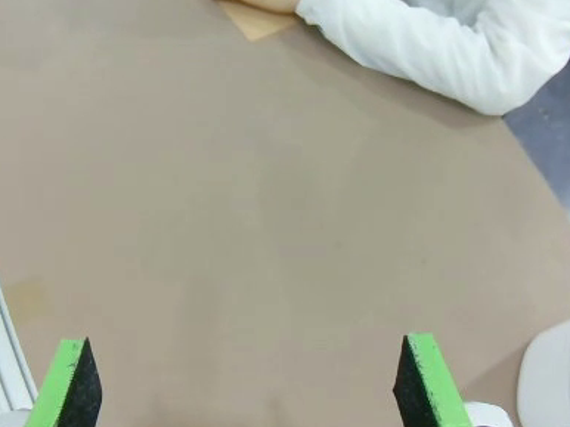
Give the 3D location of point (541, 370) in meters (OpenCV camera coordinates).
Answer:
(0.245, 0.149, 0.458)

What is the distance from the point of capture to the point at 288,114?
0.582 m

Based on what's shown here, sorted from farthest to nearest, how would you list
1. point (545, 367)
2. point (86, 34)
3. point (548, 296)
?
point (86, 34) > point (548, 296) > point (545, 367)

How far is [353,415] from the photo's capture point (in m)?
0.464

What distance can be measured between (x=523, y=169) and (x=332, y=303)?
0.295 meters

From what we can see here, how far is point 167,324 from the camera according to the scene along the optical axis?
47.3 centimetres

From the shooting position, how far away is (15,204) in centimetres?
49.5

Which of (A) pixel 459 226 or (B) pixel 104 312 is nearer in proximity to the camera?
(B) pixel 104 312

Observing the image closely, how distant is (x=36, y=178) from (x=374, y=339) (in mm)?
374

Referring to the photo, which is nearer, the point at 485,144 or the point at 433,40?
the point at 433,40

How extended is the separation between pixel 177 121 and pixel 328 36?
20.6cm

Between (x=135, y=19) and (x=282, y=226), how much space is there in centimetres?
31.7

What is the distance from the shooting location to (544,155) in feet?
5.928

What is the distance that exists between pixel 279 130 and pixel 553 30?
1.125ft

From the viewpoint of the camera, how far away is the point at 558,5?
53.4 centimetres

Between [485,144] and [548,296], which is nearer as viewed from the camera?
[548,296]

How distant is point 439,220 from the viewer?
1.829ft

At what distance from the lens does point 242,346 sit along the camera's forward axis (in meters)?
0.476

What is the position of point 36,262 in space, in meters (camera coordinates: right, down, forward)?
(-0.238, 0.048, 0.476)

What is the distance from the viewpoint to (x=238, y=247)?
51.3 centimetres

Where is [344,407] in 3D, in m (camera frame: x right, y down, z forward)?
(0.056, 0.176, 0.467)

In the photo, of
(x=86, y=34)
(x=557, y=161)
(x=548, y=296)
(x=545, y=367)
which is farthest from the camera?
(x=557, y=161)

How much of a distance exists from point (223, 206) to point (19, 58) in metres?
0.311
